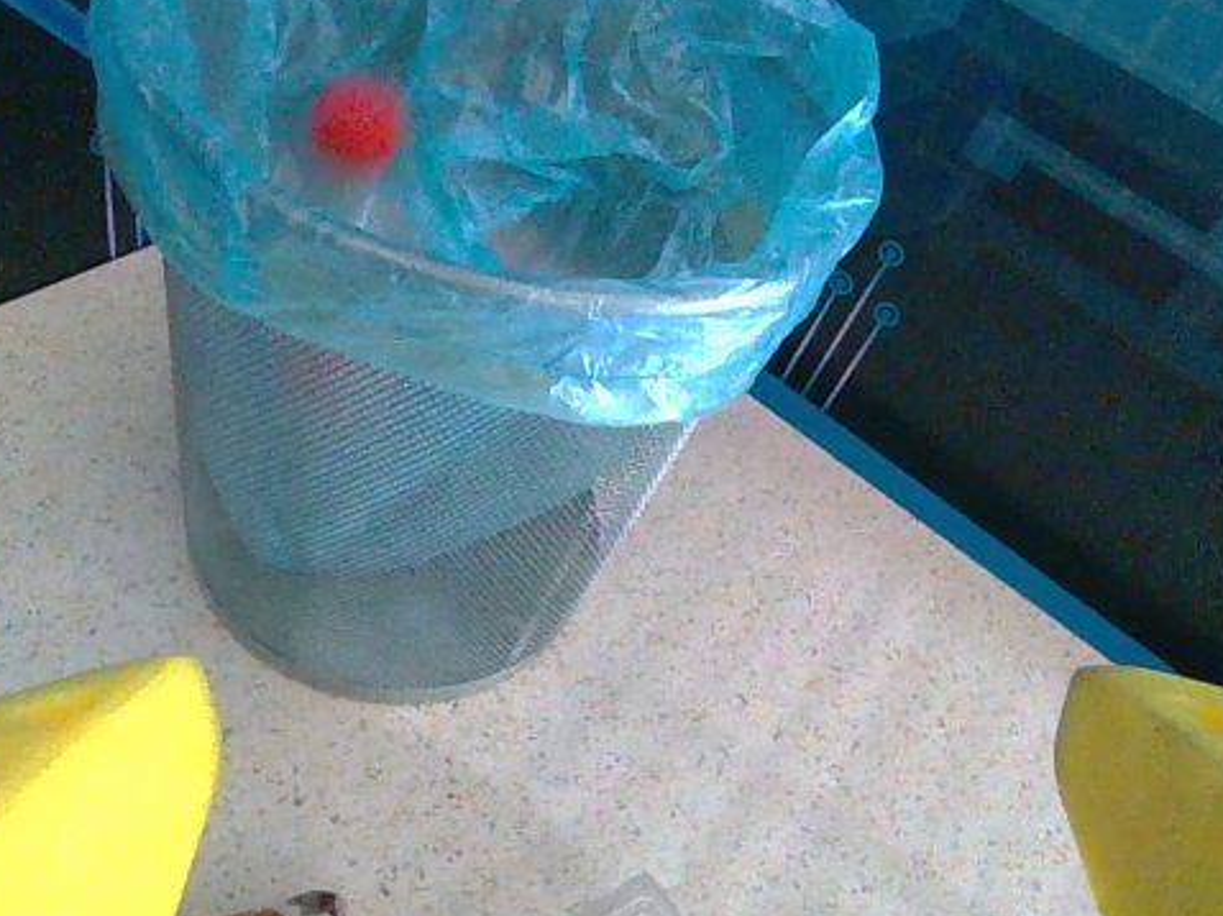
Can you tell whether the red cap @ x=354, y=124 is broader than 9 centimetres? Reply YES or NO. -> NO
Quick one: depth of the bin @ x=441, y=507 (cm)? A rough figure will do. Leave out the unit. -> 35
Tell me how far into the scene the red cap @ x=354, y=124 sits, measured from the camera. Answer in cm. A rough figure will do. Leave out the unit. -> 41
